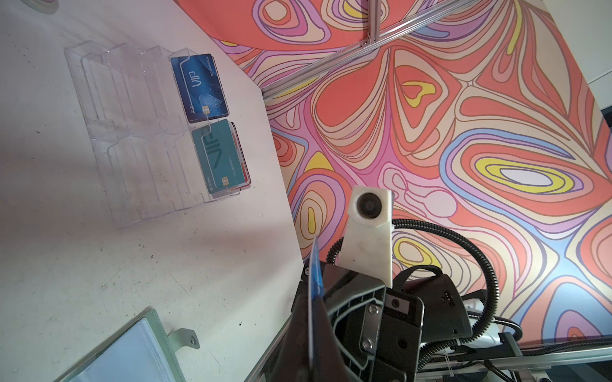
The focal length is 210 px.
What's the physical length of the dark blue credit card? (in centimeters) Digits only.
9.0
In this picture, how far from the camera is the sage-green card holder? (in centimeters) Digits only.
21.7
